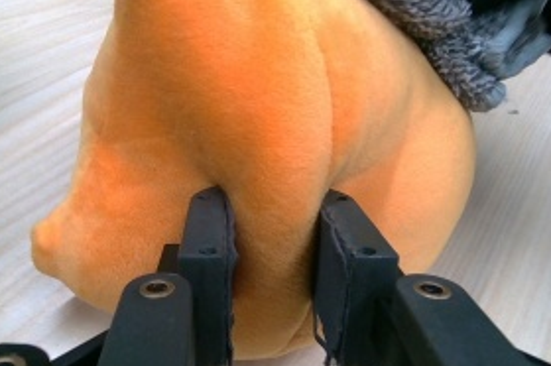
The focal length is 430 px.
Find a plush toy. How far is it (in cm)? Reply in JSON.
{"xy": [270, 93], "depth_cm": 8.7}
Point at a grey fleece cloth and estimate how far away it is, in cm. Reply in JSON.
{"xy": [479, 48], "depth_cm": 13.2}
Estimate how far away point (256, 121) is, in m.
0.09
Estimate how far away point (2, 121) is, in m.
0.21
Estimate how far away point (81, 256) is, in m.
0.11
